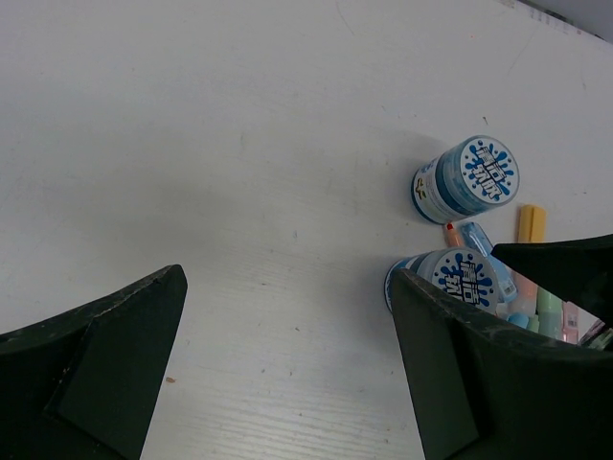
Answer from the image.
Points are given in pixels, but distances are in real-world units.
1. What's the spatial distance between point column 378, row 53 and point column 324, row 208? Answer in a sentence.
The distance from point column 378, row 53 to point column 324, row 208 is 18.6 cm.
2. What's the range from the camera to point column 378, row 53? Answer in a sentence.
From the lens, point column 378, row 53 is about 39.5 cm away.
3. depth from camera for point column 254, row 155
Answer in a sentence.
Looking through the camera, point column 254, row 155 is about 33.6 cm away.
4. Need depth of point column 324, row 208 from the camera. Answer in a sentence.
Measured from the camera, point column 324, row 208 is 34.3 cm away.
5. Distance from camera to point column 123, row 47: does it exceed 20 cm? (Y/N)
Y
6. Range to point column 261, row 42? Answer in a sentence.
Point column 261, row 42 sits 36.0 cm from the camera.
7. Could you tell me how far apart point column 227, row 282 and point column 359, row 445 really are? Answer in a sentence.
The distance of point column 227, row 282 from point column 359, row 445 is about 17.4 cm.
